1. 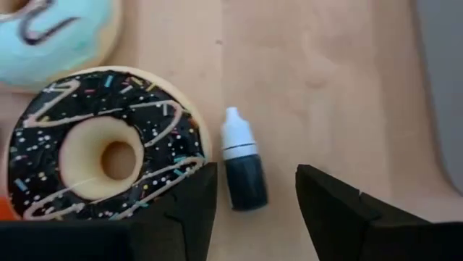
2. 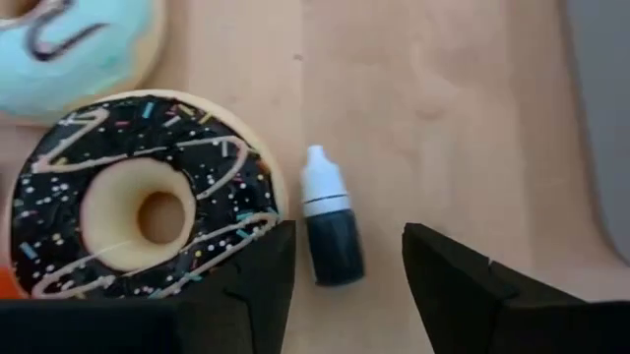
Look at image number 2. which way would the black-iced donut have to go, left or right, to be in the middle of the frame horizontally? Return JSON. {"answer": "right"}
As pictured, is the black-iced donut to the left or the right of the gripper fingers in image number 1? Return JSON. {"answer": "left"}
